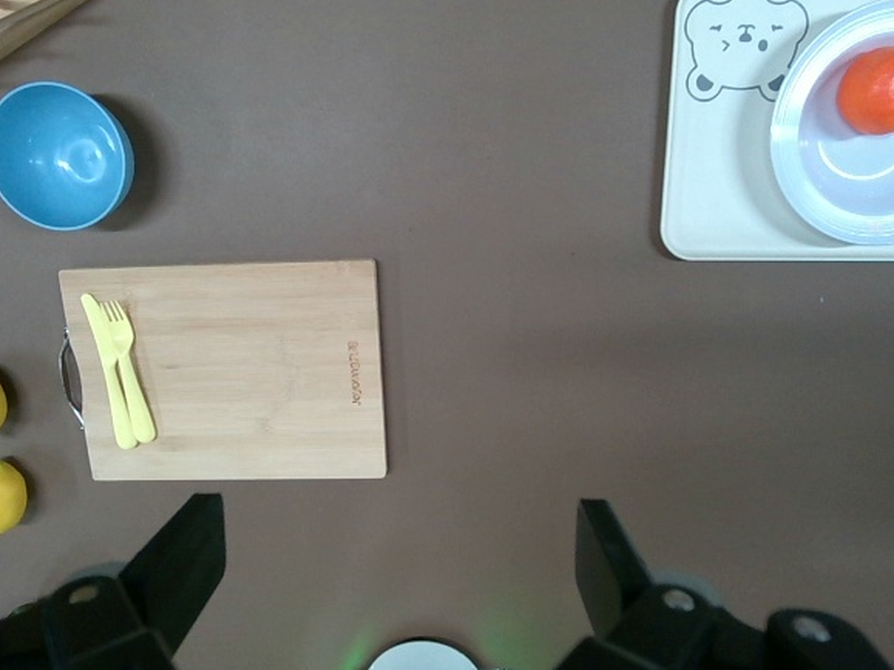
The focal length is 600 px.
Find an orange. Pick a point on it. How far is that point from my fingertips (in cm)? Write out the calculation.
Where the fingertips would meet: at (401, 532), depth ≈ 16.4 cm
Orange: at (882, 98), depth ≈ 52.5 cm
Ahead = object depth − fingertip depth = 52.5 − 16.4 = 36.1 cm
Right of the fingertips ≈ 40.3 cm
Down from the fingertips ≈ -24.7 cm
Distance = √(ahead² + right² + down²) = √(36.1² + 40.3² + (-24.7)²) = 59.5 cm
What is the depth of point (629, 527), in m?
0.670
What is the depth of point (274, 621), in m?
0.707
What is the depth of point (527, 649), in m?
0.707
